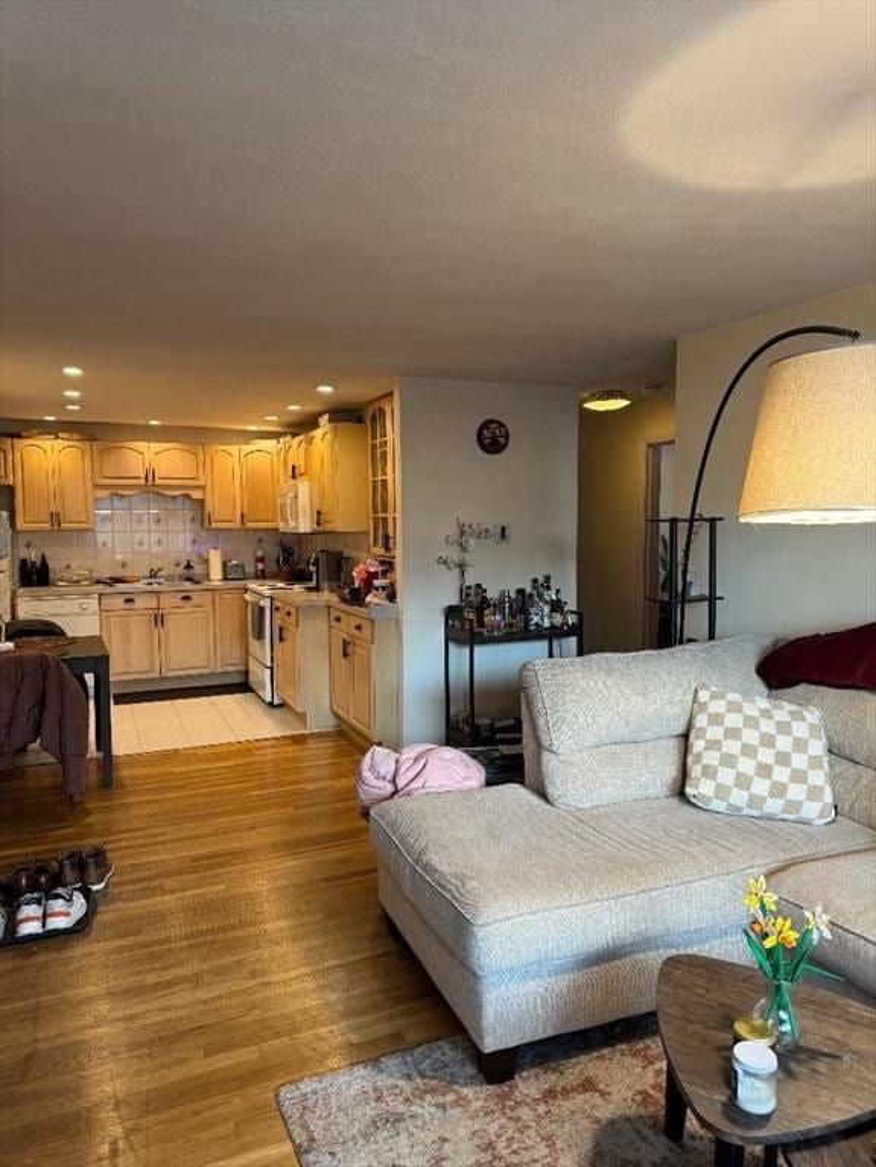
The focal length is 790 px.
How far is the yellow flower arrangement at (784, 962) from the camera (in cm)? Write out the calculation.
Edge pixels: (761, 876), (789, 1047)
True size parallel to the image plane ~ 33.8 cm
Size in pixels = sqrt((789 - 761)**2 + (1047 - 876)**2) = 173 px
Depth = focal length * true size / size in pixels = 790 * 33.8 / 173 = 154.3 cm
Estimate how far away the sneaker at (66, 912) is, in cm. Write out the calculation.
Edge pixels: (67, 887), (67, 931)
True size parallel to the image plane ~ 15.9 cm
Size in pixels = 931 - 887 = 44 px
Depth = focal length * true size / size in pixels = 790 * 15.9 / 44 = 285.5 cm
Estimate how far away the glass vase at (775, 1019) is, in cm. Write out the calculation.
Edge pixels: (770, 982), (780, 1049)
True size parallel to the image plane ~ 13.2 cm
Size in pixels = sqrt((780 - 770)**2 + (1049 - 982)**2) = 68 px
Depth = focal length * true size / size in pixels = 790 * 13.2 / 68 = 153.4 cm
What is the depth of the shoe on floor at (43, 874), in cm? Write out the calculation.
Edge pixels: (46, 859), (46, 894)
True size parallel to the image plane ~ 13.7 cm
Size in pixels = 894 - 859 = 35 px
Depth = focal length * true size / size in pixels = 790 * 13.7 / 35 = 309.2 cm
